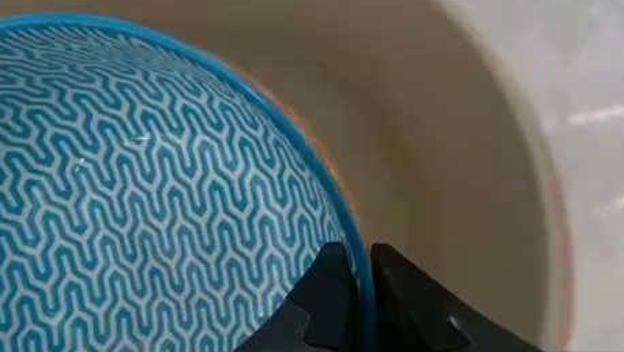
At which pixel can you see a grey-beige bowl, and how far away, in mm? Don't guess: give 'absent' if it isn't shown. (453, 119), 228 mm
Can the camera see the light blue patterned bowl right now? Yes.
